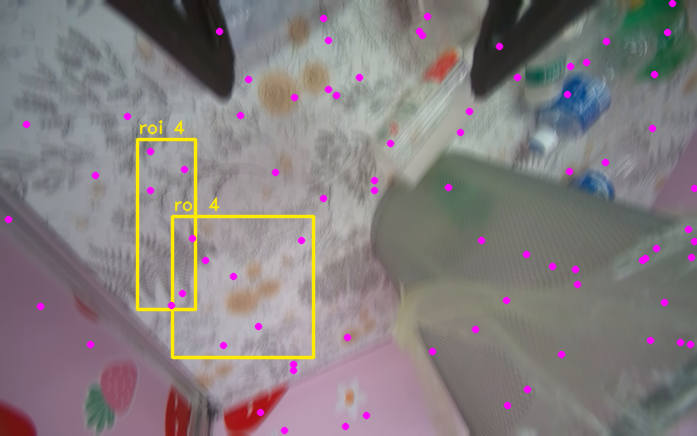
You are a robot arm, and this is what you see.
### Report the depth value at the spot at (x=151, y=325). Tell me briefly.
The depth is 32.4 cm.

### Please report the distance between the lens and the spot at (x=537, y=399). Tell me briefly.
Around 12.2 cm.

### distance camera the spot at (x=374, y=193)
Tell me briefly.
Its depth is about 34.4 cm.

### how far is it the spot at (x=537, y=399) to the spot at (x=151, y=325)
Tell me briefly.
Straight line: 41.5 cm.

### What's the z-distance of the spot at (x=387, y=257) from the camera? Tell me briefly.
32.3 cm or so.

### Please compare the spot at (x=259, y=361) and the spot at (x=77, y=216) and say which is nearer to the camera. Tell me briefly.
Pretty sure it's the spot at (x=77, y=216).

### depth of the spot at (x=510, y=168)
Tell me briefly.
Close to 26.9 cm.

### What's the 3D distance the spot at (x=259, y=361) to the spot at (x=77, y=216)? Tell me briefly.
Somewhere around 31.7 cm.

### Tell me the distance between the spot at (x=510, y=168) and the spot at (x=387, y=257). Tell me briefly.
17.1 cm

